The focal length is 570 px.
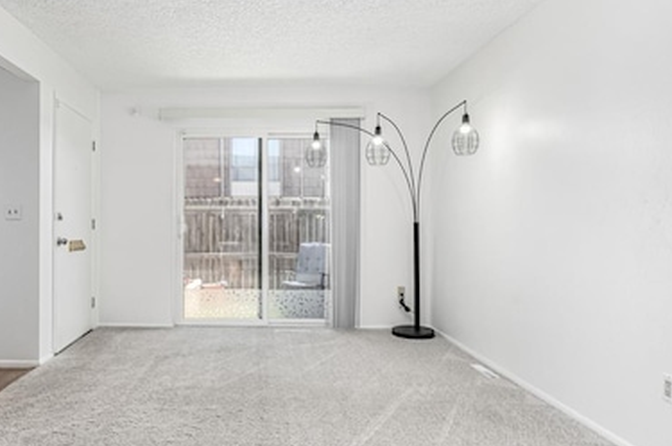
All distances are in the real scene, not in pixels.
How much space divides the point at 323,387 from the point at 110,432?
1410 millimetres

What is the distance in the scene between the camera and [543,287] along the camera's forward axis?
3.60m

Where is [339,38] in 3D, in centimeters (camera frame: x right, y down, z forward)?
(0, -133, 418)

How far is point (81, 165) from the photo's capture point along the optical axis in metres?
4.82

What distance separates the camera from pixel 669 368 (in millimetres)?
2594

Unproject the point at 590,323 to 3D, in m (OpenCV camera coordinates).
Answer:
(1.27, 0.52, 3.13)

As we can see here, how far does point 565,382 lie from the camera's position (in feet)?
11.0

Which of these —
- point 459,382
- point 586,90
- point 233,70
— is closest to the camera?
point 586,90

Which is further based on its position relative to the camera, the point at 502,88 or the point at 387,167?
the point at 387,167

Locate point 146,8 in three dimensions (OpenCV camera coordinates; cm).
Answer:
(-119, -134, 343)

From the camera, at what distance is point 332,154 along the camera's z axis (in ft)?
18.7

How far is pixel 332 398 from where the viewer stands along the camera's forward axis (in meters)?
3.38

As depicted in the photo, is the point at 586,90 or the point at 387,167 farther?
the point at 387,167

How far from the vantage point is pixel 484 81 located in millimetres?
4542

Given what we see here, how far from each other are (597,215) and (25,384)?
3.47 m

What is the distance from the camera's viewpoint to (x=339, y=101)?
5.73 meters

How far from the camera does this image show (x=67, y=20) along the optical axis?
3.57 metres

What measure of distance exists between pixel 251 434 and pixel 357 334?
109 inches

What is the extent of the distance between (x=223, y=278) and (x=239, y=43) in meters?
2.45

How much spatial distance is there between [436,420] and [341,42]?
8.84 feet

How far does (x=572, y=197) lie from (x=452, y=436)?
4.73ft

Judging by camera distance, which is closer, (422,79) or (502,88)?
(502,88)

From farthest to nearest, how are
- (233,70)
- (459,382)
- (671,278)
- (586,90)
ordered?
(233,70)
(459,382)
(586,90)
(671,278)
